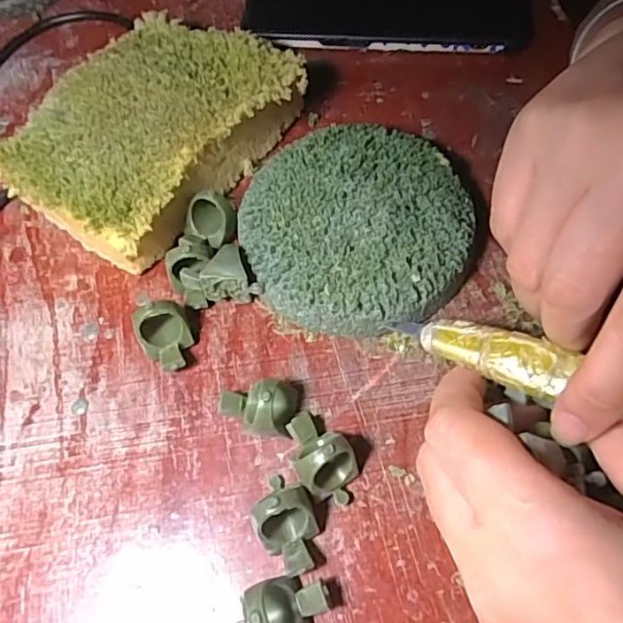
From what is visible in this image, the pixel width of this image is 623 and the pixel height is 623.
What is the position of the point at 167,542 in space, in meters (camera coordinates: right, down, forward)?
(-0.052, 0.085, 0.222)

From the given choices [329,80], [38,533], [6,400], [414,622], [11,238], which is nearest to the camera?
[414,622]

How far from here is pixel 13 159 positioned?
0.268 metres

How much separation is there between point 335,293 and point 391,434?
0.198ft

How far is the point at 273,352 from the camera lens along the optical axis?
0.823 ft

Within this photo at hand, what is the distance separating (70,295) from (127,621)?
0.456 ft

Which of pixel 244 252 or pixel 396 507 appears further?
pixel 244 252

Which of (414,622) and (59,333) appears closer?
(414,622)

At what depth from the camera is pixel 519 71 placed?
311 millimetres

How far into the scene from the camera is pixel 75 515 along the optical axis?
0.229 metres

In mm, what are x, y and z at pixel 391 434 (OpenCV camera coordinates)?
(32, 49, 230)

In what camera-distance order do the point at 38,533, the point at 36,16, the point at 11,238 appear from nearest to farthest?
1. the point at 38,533
2. the point at 11,238
3. the point at 36,16

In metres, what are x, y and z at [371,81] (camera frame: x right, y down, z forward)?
(0.034, -0.129, 0.316)

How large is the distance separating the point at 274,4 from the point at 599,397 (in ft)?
0.973

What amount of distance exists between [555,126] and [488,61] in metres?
0.179

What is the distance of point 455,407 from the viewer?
182 mm

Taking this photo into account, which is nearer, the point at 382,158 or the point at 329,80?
the point at 382,158

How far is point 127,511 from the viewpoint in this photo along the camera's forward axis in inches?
8.98

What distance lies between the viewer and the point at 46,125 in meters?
0.270

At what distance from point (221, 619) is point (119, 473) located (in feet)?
0.220

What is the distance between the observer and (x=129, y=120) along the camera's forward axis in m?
0.261

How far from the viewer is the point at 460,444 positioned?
171 millimetres

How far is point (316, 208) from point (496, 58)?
0.157 metres
